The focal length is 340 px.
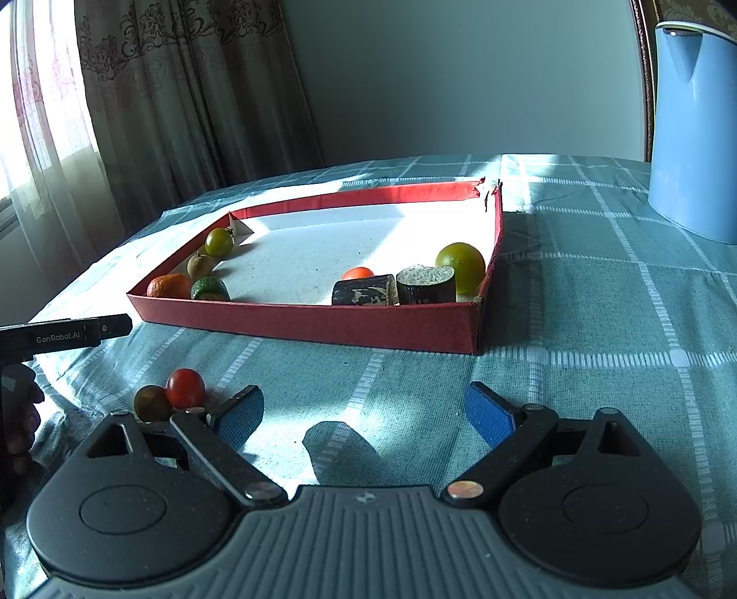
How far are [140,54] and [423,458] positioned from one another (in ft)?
4.01

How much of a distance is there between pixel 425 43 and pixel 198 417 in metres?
1.20

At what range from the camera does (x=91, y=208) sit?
76.7cm

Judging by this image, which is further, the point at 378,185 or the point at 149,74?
the point at 149,74

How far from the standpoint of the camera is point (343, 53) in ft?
3.36

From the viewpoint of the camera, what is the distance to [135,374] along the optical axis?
0.758 feet

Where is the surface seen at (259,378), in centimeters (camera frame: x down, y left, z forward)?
(4.4, 6.4, 20.2)

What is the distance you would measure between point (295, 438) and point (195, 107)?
3.762ft

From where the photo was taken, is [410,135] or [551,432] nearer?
[551,432]

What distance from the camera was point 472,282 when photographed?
205 millimetres

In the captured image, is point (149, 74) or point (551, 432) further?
point (149, 74)

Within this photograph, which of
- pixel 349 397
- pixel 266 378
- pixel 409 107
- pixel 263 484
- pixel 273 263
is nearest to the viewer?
pixel 263 484

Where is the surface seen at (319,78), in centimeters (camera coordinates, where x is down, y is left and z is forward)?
(-90.0, 17.5, 114.1)

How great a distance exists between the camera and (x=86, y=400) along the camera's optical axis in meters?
0.20

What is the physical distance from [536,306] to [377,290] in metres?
0.10

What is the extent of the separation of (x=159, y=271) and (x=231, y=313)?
0.527 feet

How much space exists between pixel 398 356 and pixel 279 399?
0.07 m

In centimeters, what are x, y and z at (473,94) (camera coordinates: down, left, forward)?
(-66.3, -34.3, 89.3)

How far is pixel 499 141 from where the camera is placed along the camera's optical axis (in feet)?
3.09

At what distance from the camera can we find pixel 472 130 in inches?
38.25

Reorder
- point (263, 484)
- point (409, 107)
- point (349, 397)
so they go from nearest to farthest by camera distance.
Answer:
1. point (263, 484)
2. point (349, 397)
3. point (409, 107)

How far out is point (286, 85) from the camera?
1.17 metres

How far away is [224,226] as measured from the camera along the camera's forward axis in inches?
15.91
